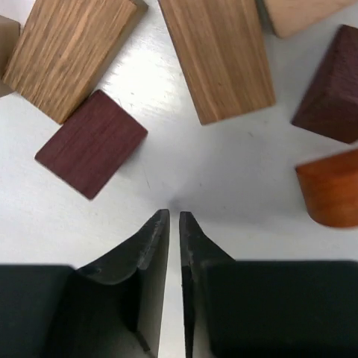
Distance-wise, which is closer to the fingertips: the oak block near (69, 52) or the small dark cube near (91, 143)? That's the small dark cube.
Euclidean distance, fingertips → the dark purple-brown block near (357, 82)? 0.097 m, roughly.
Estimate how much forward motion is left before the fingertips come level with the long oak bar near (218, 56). Around 0.011 m forward.
